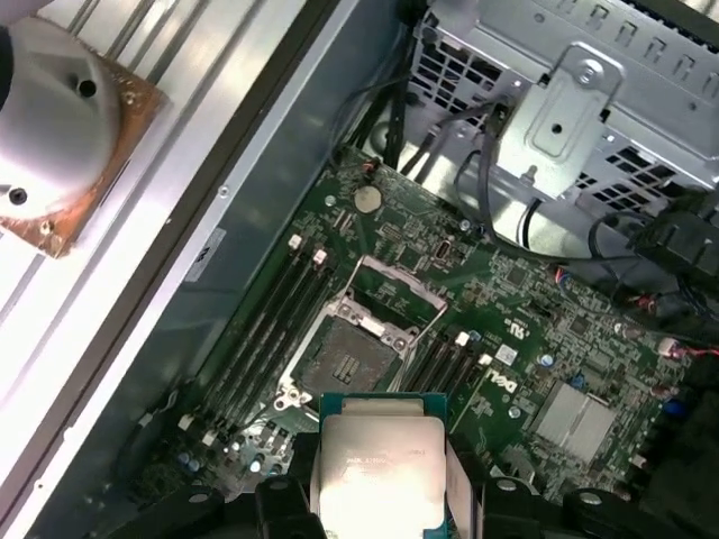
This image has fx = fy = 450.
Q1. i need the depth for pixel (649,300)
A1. Pixel (649,300) sits about 317 millimeters away.

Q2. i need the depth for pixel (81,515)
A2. Pixel (81,515) sits about 242 millimeters away.

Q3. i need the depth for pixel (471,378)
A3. Pixel (471,378) sits about 320 millimeters away.

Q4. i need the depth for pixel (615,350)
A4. Pixel (615,350) sits about 324 millimeters away.

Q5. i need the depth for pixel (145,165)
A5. Pixel (145,165) sits about 358 millimeters away.

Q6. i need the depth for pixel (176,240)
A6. Pixel (176,240) sits about 179 millimeters away.

